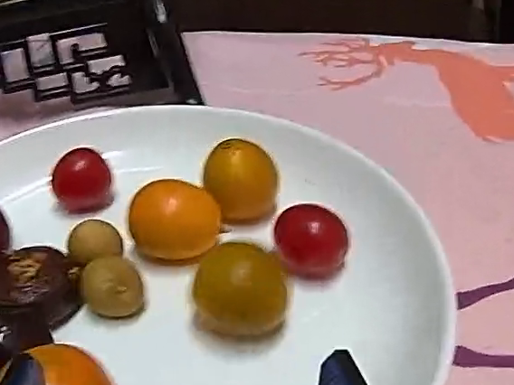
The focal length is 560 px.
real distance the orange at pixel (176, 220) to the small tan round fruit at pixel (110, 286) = 0.040 m.
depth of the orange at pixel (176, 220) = 0.233 m.
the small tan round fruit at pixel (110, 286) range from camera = 0.215 m.
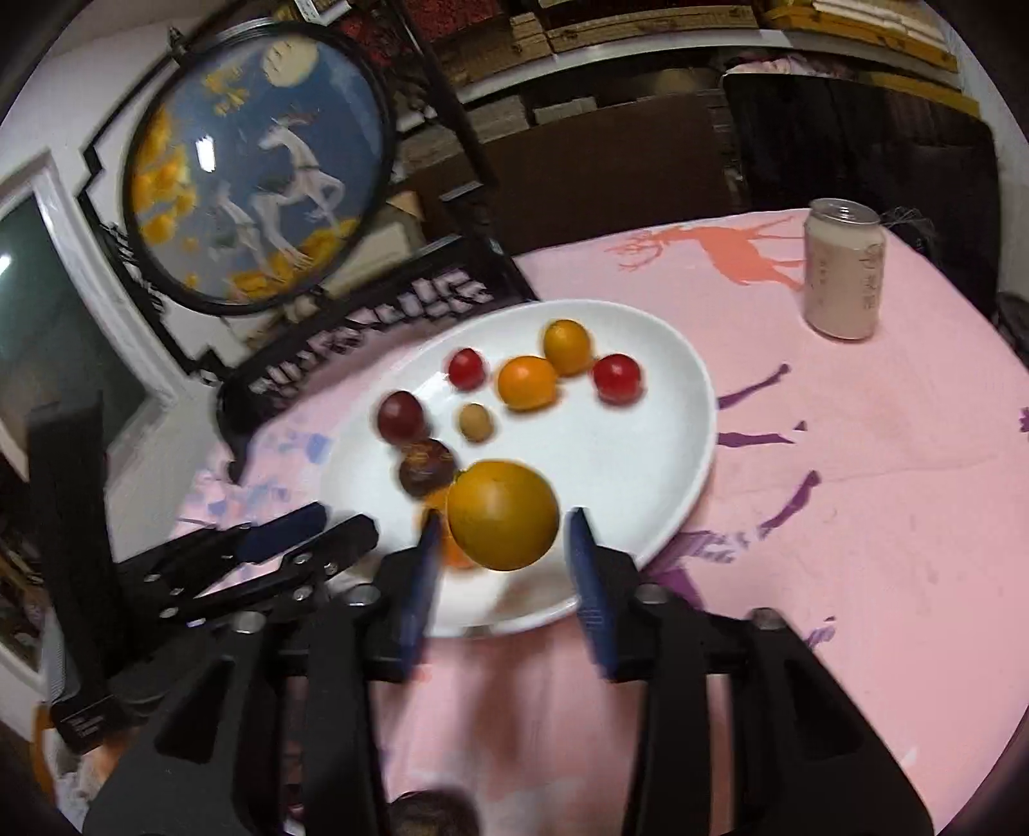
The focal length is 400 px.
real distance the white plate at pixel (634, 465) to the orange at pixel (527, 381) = 0.086 m.
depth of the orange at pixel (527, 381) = 0.247 m.
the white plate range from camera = 0.203 m.
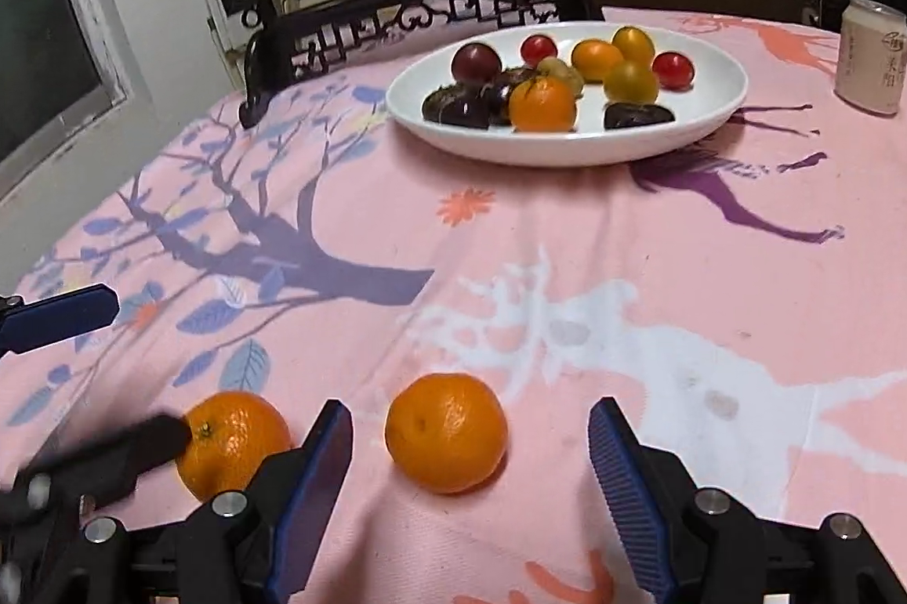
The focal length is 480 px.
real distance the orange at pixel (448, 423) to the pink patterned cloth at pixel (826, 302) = 0.165 m.
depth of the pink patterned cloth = 0.167 m.
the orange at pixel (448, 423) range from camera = 0.135 m.
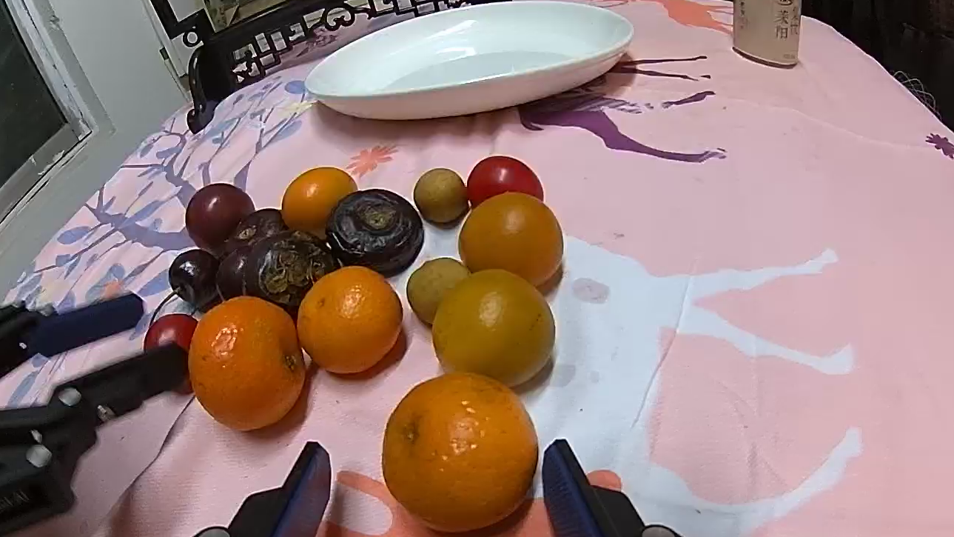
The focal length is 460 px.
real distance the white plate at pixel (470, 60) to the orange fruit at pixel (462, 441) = 0.345 m.
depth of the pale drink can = 0.240 m.
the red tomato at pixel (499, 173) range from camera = 0.182 m.
